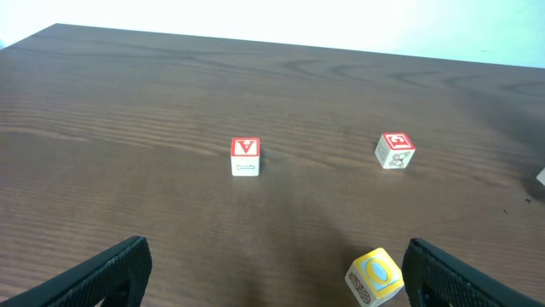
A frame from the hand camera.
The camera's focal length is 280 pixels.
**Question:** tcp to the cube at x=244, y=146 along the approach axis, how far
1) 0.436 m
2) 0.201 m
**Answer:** 2) 0.201 m

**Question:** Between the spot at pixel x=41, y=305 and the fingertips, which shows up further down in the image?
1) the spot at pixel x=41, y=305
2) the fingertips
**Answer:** 1) the spot at pixel x=41, y=305

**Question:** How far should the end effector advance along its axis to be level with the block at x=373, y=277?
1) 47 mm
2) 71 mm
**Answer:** 2) 71 mm

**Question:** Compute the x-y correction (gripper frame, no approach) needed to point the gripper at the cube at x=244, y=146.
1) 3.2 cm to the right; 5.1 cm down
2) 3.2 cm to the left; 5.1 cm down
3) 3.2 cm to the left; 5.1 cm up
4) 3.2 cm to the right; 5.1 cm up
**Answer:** 2) 3.2 cm to the left; 5.1 cm down

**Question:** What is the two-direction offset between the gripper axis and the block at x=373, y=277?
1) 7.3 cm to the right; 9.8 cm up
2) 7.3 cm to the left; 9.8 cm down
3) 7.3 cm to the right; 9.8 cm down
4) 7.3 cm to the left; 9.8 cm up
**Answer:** 3) 7.3 cm to the right; 9.8 cm down

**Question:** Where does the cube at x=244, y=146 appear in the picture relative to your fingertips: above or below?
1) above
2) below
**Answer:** 1) above

